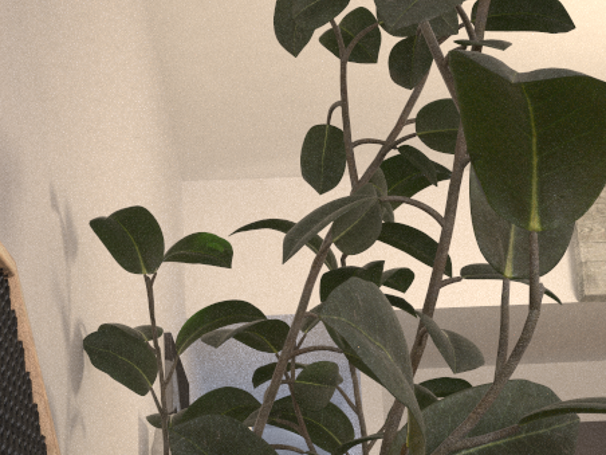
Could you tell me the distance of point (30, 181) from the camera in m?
2.06

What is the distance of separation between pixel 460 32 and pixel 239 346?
2.93 m

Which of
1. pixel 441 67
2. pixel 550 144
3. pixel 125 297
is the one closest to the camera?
pixel 550 144

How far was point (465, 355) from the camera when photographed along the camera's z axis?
133cm

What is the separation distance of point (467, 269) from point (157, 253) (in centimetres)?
111

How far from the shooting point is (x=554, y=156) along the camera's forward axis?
3.19ft

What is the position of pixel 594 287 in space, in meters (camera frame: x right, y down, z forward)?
(1.64, 0.34, 6.65)

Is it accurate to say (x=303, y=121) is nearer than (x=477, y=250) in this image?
Yes

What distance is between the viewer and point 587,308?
697 centimetres

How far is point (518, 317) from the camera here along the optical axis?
711 cm

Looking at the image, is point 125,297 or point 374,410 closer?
point 125,297

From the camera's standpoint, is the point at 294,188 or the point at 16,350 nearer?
the point at 16,350

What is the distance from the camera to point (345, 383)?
29.5ft

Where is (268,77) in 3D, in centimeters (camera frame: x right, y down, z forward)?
(-16, -70, 567)

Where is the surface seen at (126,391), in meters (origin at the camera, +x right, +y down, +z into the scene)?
(-0.51, 0.47, 3.41)

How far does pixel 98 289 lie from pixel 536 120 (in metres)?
2.09

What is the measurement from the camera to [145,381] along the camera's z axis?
2517 millimetres

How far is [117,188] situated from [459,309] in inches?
147

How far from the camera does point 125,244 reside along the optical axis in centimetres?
249

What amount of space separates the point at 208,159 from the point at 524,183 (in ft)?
18.7

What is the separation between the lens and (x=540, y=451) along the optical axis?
1.13 metres

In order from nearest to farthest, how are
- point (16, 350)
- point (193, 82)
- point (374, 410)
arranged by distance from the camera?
1. point (16, 350)
2. point (193, 82)
3. point (374, 410)

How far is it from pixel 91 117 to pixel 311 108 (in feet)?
10.4
